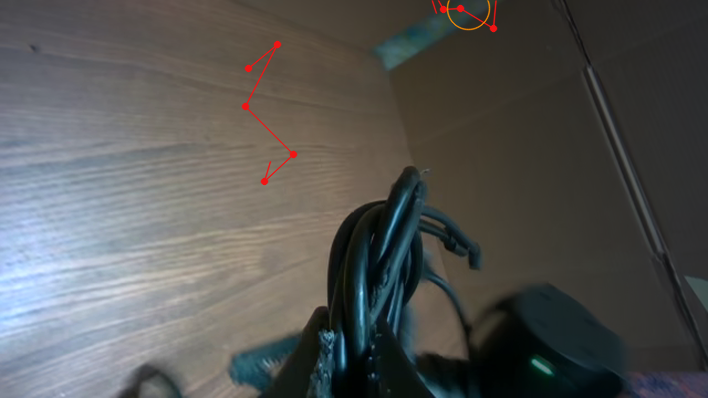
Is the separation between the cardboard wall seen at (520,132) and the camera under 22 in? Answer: no
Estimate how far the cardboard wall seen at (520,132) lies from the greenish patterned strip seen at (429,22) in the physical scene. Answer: 14 in
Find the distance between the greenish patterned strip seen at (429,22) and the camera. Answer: 35 in
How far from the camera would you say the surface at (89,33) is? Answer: 16 in
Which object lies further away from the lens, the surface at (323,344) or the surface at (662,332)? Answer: the surface at (662,332)
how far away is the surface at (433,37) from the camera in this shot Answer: 35 in
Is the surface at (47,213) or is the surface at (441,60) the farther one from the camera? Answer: the surface at (441,60)
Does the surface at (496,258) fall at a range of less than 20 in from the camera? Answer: no
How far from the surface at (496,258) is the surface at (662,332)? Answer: 13 in
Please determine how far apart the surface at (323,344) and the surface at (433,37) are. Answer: 37 in
